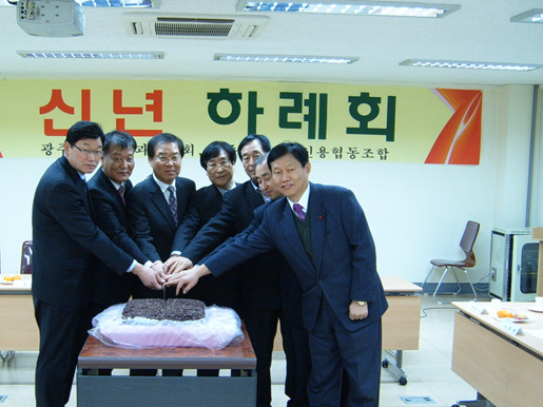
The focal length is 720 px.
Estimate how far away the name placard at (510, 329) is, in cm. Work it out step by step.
Edge pixels: (499, 322), (520, 333)
True size ≈ 12.6 cm
Size in the image = √((520 − 499)² + (333 − 322)²) = 24 px
Depth = focal length × true size / size in the image = 720 × 12.6 / 24 = 378.0 cm
